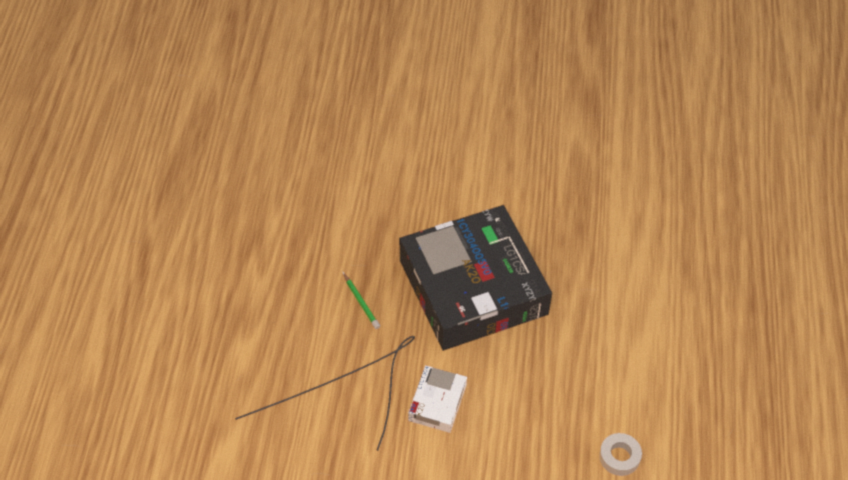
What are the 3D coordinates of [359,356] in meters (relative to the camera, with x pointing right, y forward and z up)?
(-0.102, 2.047, -0.184)

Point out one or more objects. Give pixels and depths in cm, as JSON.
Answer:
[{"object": "pencil", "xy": [362, 302], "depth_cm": 209.5}]

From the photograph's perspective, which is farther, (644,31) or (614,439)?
(644,31)

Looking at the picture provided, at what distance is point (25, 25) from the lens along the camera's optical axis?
2464 mm

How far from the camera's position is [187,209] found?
2213 millimetres

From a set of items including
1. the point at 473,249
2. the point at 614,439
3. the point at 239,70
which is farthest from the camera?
the point at 239,70

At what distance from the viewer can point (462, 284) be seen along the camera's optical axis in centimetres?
205.0

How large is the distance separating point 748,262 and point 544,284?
1.211 feet

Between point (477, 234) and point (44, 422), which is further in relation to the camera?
point (477, 234)

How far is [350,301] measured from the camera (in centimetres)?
210.7

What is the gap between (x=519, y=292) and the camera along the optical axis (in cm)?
204.2

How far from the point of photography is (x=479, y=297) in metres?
2.036

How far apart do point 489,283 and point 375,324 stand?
0.635 feet

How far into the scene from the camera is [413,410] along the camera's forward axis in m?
1.961

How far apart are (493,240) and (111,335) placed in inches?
24.76

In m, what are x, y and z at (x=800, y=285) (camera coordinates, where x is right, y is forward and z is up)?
(0.620, 2.137, -0.075)

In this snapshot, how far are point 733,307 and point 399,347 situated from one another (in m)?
0.548

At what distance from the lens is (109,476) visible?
1.921 metres
